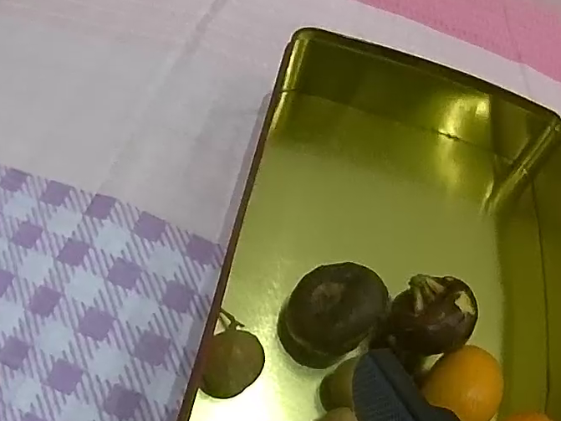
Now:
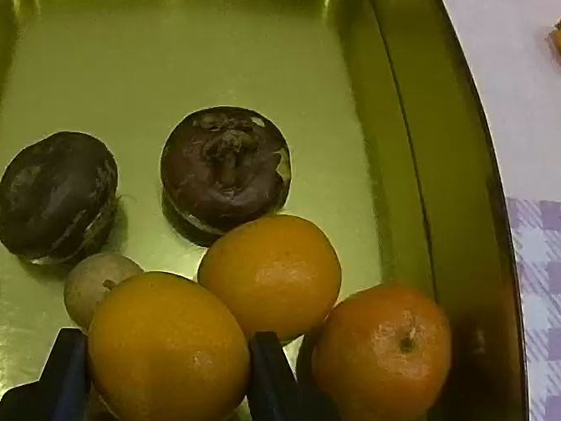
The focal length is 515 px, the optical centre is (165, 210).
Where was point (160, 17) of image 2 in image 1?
[401, 188]
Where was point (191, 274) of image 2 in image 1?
hidden
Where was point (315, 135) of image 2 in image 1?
[491, 303]
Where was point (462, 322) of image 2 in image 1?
out of view
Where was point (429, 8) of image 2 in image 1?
out of view
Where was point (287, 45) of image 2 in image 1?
[480, 232]
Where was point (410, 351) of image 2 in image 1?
out of view
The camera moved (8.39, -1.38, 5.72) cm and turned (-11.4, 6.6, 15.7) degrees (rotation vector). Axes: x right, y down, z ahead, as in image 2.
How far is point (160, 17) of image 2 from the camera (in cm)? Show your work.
In image 1: (401, 188)
Lens distortion: too large to triangulate
Depth ≈ 20.1 cm
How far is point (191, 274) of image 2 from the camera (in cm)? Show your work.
In image 1: hidden, so can't triangulate
Depth ≈ 16.2 cm
